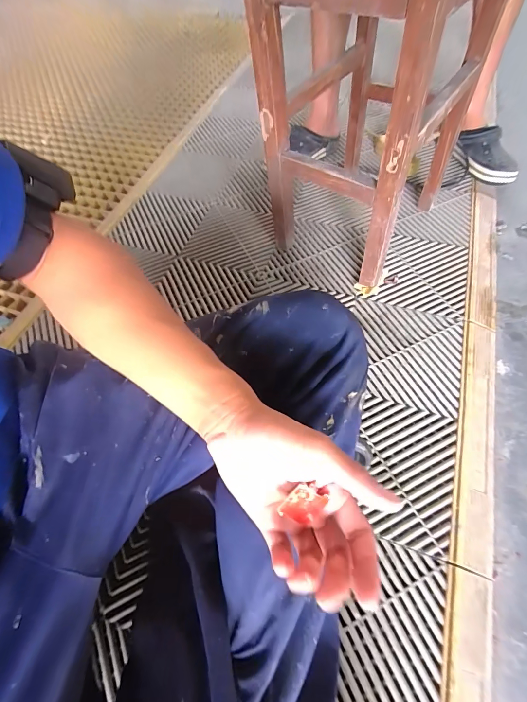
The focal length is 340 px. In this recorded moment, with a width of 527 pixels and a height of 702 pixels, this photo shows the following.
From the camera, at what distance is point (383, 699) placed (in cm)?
37.8

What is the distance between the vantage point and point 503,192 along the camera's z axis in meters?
0.807

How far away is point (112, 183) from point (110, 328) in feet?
2.930

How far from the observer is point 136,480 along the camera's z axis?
0.997 ft

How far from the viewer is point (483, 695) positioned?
380mm

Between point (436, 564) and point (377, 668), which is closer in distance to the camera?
point (377, 668)

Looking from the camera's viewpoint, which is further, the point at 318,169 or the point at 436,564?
the point at 318,169

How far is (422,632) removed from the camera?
1.323 ft

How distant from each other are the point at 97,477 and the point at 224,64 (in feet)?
5.739

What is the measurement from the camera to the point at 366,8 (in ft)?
1.118

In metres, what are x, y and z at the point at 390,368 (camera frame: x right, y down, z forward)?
(0.219, 0.030, 0.578)

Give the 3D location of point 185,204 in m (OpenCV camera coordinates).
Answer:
(-0.202, -0.378, 0.856)

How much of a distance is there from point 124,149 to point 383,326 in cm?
102.1

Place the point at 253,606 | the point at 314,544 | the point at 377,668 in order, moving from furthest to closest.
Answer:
the point at 377,668 → the point at 253,606 → the point at 314,544

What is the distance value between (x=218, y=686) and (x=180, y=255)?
2.276 ft

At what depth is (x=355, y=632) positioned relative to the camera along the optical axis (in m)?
0.407

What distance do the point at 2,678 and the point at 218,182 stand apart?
0.981 m

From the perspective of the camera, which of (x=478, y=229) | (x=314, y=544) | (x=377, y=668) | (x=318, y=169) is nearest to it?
(x=314, y=544)

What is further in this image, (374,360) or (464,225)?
(464,225)

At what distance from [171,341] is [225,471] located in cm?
11.5

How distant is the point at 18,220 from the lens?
0.245 meters

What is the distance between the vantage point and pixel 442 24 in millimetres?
337

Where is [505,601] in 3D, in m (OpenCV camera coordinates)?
(0.302, 0.311, 0.422)
